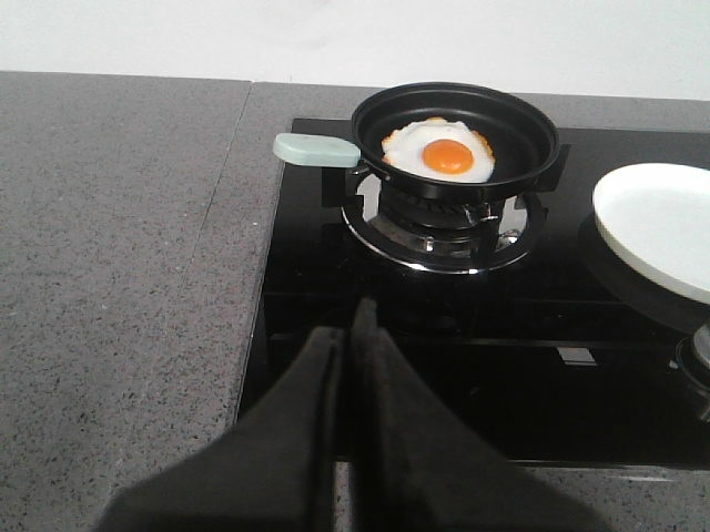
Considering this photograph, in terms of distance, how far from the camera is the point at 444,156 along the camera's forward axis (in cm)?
42.4

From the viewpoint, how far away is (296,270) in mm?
429

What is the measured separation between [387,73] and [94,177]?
1.215ft

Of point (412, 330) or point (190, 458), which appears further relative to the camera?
point (412, 330)

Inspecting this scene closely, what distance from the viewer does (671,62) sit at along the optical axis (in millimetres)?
688

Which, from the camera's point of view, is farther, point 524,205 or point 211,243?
point 524,205

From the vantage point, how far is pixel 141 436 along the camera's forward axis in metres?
0.32

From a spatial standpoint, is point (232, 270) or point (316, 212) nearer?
point (232, 270)

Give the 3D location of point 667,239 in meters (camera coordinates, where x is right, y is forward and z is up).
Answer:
(0.266, 0.469, 0.001)

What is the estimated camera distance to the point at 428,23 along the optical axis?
654 millimetres

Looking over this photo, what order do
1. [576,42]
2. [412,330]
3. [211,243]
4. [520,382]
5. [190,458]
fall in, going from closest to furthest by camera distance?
[190,458] < [520,382] < [412,330] < [211,243] < [576,42]

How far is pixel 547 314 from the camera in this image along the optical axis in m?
0.40

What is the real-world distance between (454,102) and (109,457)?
1.276 feet

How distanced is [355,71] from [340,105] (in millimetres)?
66

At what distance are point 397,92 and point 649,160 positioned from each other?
11.51 inches

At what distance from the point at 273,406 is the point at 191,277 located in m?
0.35

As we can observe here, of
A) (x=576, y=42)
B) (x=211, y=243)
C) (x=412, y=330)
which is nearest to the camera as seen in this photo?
(x=412, y=330)

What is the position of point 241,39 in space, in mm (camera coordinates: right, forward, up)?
(-140, 669, 247)

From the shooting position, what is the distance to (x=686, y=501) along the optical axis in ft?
0.99

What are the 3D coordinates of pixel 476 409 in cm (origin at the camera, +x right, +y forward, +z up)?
(7.4, 33.7, -10.4)

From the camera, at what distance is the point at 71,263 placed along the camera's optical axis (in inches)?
16.88

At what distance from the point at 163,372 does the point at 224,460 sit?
12.26 inches

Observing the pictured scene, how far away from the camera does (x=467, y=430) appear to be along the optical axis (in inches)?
3.10
